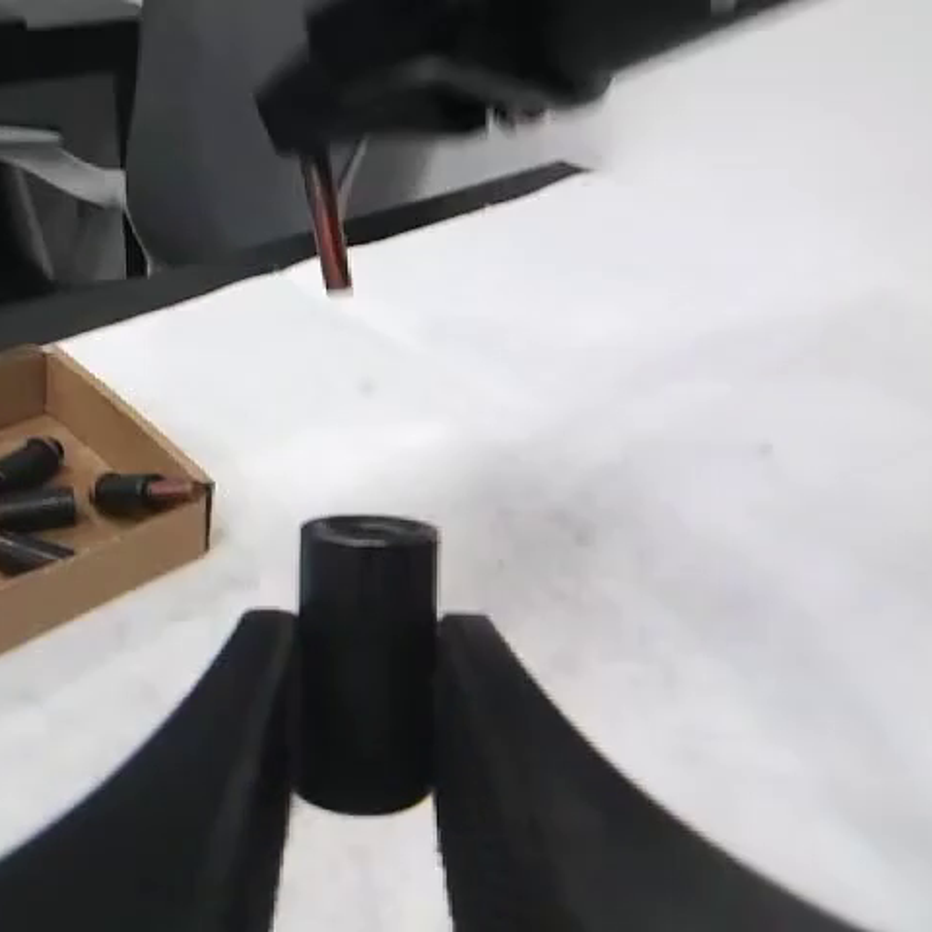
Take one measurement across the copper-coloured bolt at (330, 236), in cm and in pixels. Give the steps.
Real size ≈ 4.3 cm
Endpoints: (314, 156), (341, 291)
Apparent size = √((341 − 314)² + (291 − 156)²) = 138 px
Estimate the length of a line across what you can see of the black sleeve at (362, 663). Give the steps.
Real size ≈ 3.4 cm
Endpoints: (358, 814), (367, 516)
Apparent size = √((367 − 358)² + (814 − 516)²) = 298 px
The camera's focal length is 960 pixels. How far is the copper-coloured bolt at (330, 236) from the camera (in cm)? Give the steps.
Depth = focal length × real size ÷ apparent size = 960 × 4.3 ÷ 138 = 29.9 cm
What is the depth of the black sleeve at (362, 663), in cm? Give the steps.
Depth = focal length × real size ÷ apparent size = 960 × 3.4 ÷ 298 = 11.0 cm
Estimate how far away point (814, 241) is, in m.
0.791
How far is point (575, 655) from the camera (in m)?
0.396
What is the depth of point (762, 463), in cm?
52.1
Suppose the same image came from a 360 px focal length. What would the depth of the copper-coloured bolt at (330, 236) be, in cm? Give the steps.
Depth = focal length × real size ÷ apparent size = 360 × 4.3 ÷ 138 = 11.2 cm
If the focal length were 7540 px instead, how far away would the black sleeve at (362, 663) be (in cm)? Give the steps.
Depth = focal length × real size ÷ apparent size = 7540 × 3.4 ÷ 298 = 86.0 cm
